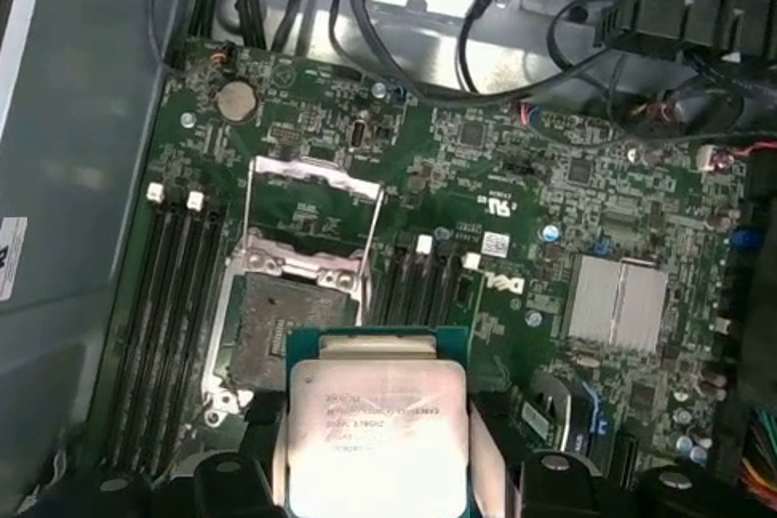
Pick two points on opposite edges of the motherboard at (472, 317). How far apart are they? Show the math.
Real size ~ 30.2 cm
Edge pixels: (126, 247), (707, 366)
Size in the image = sqrt((707 - 126)**2 + (366 - 247)**2) = 593 px
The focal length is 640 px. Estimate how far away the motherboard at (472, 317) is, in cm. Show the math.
Depth = focal length * real size / size in the image = 640 * 30.2 / 593 = 32.6 cm
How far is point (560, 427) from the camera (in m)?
0.251
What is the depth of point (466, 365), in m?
0.160
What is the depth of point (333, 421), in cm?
15.2
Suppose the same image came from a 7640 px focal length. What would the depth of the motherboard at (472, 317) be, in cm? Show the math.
Depth = focal length * real size / size in the image = 7640 * 30.2 / 593 = 389.1 cm
